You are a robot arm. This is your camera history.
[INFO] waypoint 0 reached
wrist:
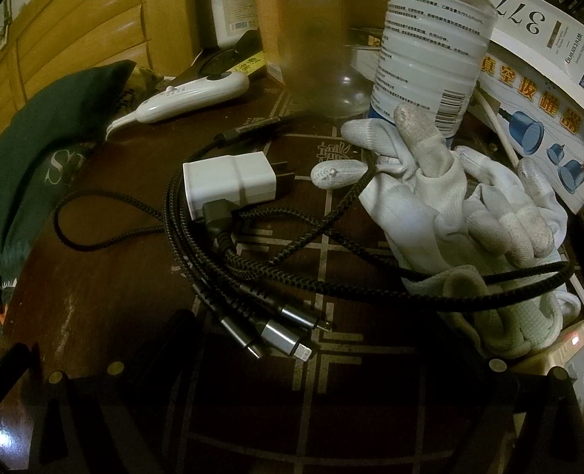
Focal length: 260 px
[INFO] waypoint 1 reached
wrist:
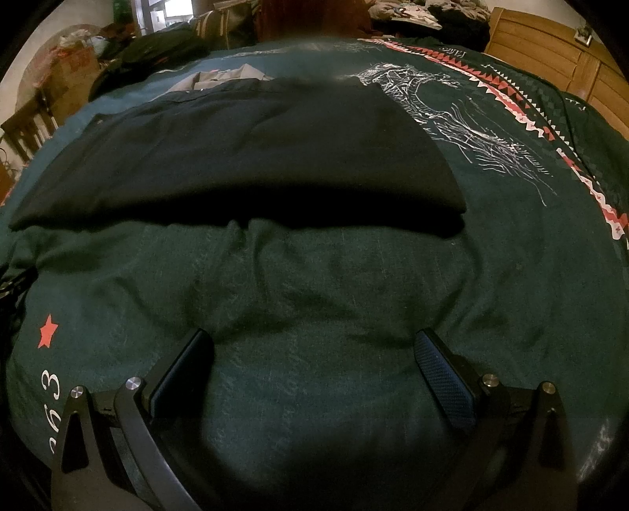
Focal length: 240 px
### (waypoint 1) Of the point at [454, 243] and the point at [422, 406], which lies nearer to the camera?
The point at [422, 406]

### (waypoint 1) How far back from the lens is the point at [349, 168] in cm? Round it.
12 centimeters

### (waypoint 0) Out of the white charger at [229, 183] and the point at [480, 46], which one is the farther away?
The white charger at [229, 183]

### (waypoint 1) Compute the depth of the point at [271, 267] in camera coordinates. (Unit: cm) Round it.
11 centimeters

